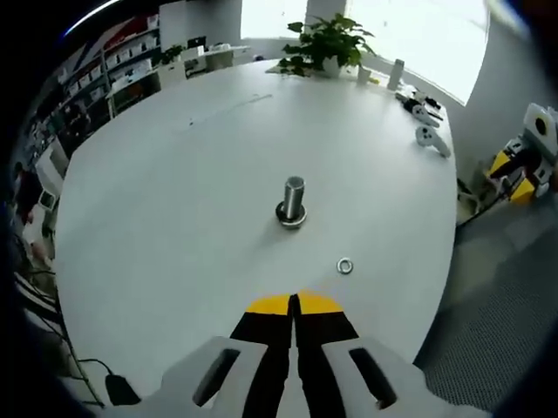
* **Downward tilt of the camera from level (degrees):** 54
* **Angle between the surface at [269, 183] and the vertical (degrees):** 90
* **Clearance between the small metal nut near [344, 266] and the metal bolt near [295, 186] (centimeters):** 6.9
